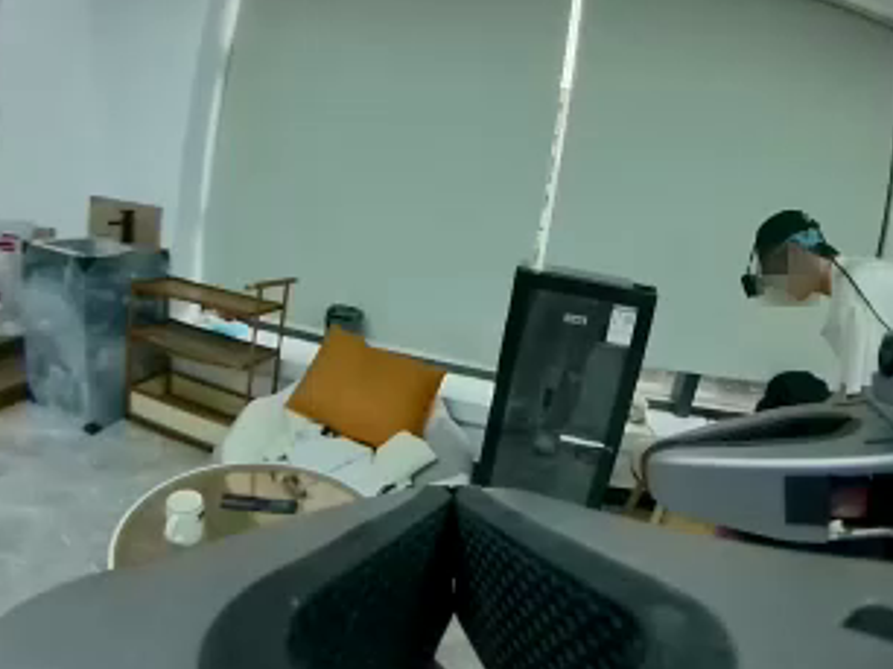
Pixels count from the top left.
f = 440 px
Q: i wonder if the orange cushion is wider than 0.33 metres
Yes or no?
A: yes
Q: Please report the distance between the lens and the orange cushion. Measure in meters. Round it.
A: The depth is 1.7 metres.
